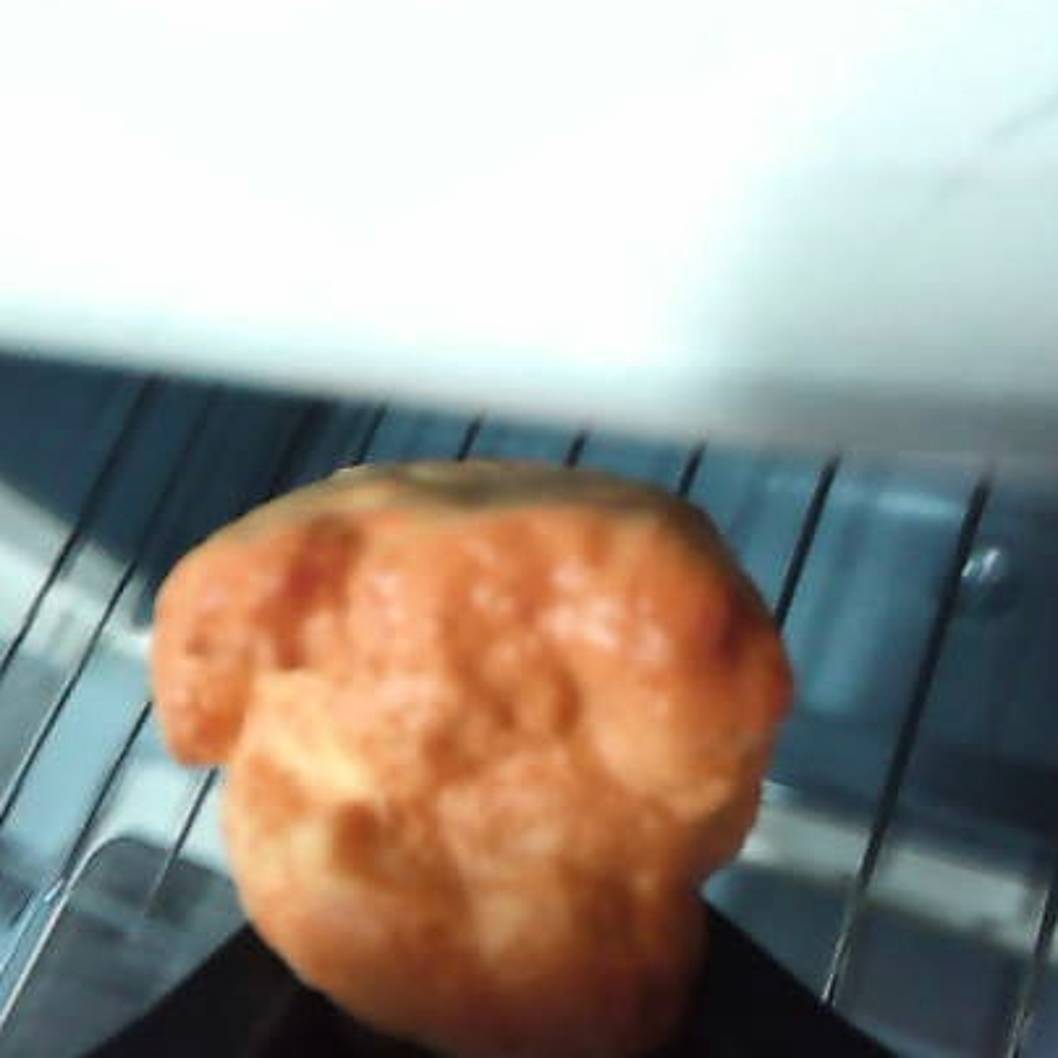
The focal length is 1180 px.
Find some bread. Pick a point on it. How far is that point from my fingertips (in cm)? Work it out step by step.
Where the fingertips would meet: at (488, 877), depth ≈ 12.3 cm
Bread: at (475, 742), depth ≈ 7.9 cm
Forward = object depth − fingertip depth = 7.9 − 12.3 = -4.4 cm
Right of the fingertips ≈ -0.1 cm
Down from the fingertips ≈ -2.0 cm
Total distance = √(forward² + right² + down²) = √((-4.4)² + (-0.1)² + (-2.0)²) = 4.8 cm
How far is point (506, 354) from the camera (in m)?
0.077
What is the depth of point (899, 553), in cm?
23.9
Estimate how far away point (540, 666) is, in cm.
8.1
